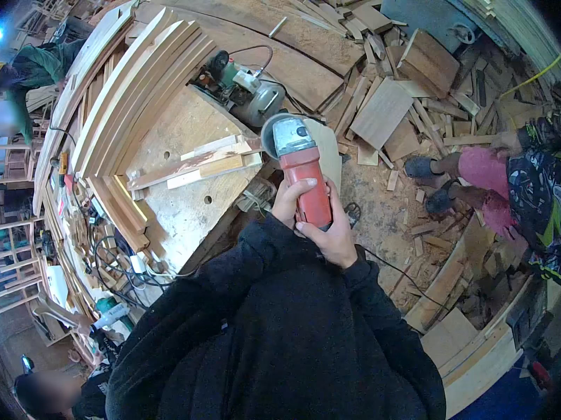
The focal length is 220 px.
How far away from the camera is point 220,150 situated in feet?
1.490

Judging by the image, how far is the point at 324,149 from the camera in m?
1.010

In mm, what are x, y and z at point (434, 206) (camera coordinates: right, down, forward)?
(901, -16, 1024)

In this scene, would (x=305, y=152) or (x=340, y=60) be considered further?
(x=340, y=60)

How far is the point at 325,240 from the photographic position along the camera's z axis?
0.347 metres

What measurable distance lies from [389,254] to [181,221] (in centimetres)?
112.9

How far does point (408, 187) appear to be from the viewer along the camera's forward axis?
1.081 m

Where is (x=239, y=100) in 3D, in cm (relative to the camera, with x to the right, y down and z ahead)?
(-17.4, -47.1, 82.7)

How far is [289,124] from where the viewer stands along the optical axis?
0.349 m

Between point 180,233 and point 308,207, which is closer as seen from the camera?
point 308,207

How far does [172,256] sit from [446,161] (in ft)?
4.561

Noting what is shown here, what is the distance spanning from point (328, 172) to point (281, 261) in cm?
78.4

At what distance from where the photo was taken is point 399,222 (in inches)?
44.14

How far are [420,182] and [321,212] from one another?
1.011m

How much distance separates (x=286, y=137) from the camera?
0.346m

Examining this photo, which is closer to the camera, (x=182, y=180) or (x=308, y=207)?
(x=308, y=207)

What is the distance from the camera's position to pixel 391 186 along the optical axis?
110.1cm

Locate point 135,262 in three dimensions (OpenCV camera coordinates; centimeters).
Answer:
(-46.3, 16.9, 56.2)

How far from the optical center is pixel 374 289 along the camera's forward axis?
0.352 metres

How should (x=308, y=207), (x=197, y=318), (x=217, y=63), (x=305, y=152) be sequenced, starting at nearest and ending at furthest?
(x=197, y=318) < (x=305, y=152) < (x=308, y=207) < (x=217, y=63)

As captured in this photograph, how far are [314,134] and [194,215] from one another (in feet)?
2.189

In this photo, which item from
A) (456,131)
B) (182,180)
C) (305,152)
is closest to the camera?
(305,152)

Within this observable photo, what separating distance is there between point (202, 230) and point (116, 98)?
0.423m
